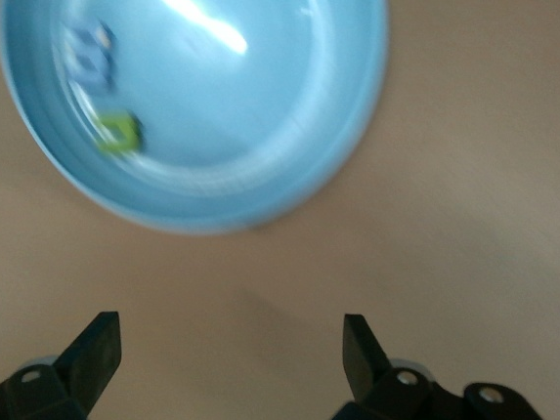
If someone blew on the lime letter at (118, 134) from the side facing the middle of the photo, which way would it drift in the image, left or right?
left
To drag a selection box from the center of the pale blue letter at (92, 51) to the center of the lime letter at (118, 134) in top-origin pixel coordinates, would the y displacement be negative or positive?
positive
If this photo were rotated 180 degrees, which side would the pale blue letter at (92, 51) be on, right or left?
right
The pale blue letter at (92, 51) should sit in the middle of the final image. Trimming is not allowed, only adding canvas: which side, right or left?
left
